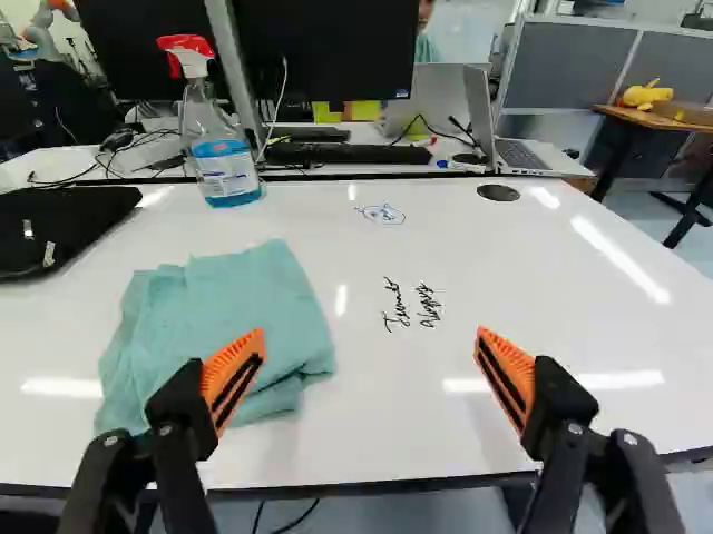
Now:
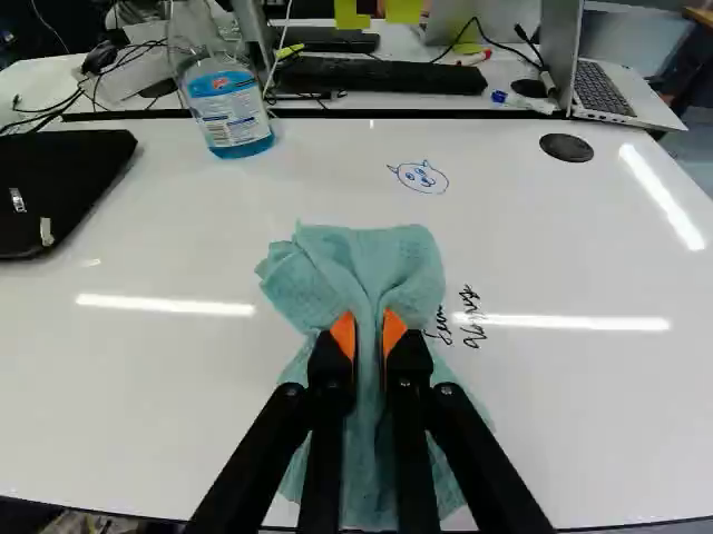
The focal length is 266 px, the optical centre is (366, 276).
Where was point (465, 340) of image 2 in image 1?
[421, 322]
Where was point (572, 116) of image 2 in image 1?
[500, 172]
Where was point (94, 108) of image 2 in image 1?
[106, 175]
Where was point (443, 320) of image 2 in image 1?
[402, 309]
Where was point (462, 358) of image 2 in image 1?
[419, 336]
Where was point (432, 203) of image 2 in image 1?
[392, 231]
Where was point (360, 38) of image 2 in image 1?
[334, 132]
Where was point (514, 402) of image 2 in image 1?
[467, 366]
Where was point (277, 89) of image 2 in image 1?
[266, 162]
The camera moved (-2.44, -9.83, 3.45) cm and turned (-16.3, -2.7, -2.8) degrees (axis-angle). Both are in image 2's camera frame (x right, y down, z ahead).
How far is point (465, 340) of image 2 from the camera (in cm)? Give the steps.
Same point in image 1: (421, 322)
Lens distortion: small
Corrected for the turn = (421, 322) rotated by (16.3, 2.7, 2.8) degrees = (433, 249)
Parallax in y = 249 - 340 = -91 px
Pixels from centre = 249 - 276 = -27 px
Depth = (focal length * move down - pixels from centre * move ahead) / parallax = (266 * (-9.83) - (-27) * 3.45) / (-91) = (-2614.78 - (-93.15)) / (-91) = -2521.63 / (-91) = 27.7 cm
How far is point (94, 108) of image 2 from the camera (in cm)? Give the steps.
Same point in image 1: (106, 175)
Lens distortion: too large to triangulate
Depth by eye ≈ 54.2 cm
